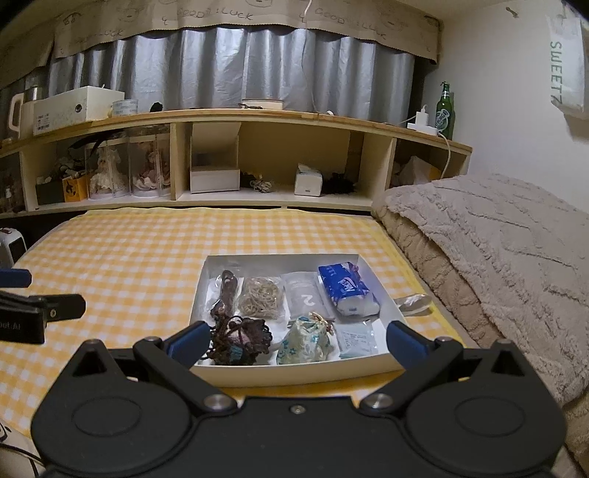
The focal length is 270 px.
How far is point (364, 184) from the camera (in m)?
1.040
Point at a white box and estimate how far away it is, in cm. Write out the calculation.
Position in the image: (205, 178)
Endpoints: (214, 166), (215, 191)
Size in pixels = √((215 - 214)² + (191 - 166)²) = 25 px
Physical size ≈ 8.4 cm
Depth = focal length · physical size / size in pixels = 270 · 8.4 / 25 = 90.7 cm
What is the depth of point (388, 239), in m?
0.750
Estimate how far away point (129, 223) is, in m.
0.669
